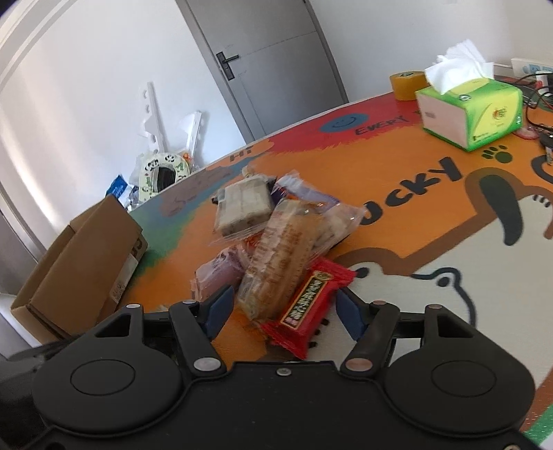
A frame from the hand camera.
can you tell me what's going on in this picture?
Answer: a black gripper is reaching toward a small pile of wrapped packets on a colourful painted table, with a cardboard box on the left and a tissue box at the back.
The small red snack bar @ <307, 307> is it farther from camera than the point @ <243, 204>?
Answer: no
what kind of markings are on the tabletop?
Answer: it has dark paw prints and chain-like curved lines over patches of orange, white and other colours.
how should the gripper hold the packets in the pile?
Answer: gently, so the contents don't get crushed
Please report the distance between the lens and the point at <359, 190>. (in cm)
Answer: about 25.7 cm
